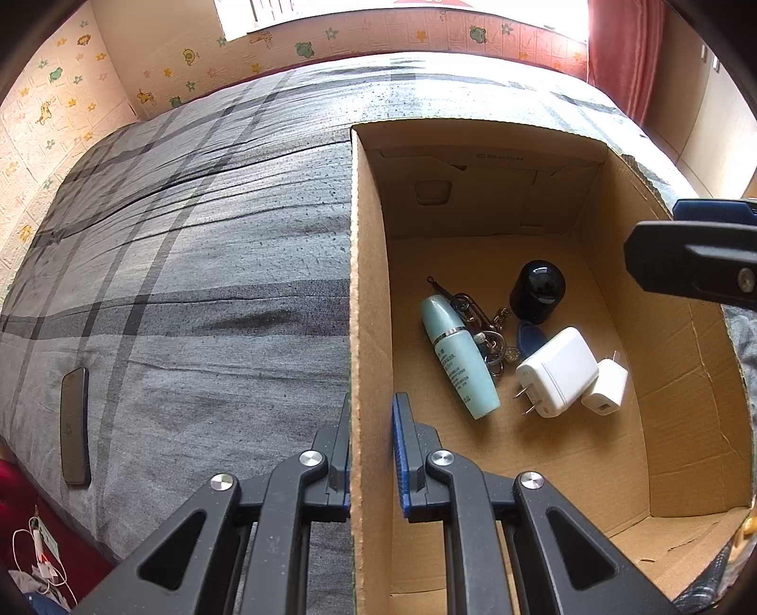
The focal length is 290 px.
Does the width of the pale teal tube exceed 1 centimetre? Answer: yes
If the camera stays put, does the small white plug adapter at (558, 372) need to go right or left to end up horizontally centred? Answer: left
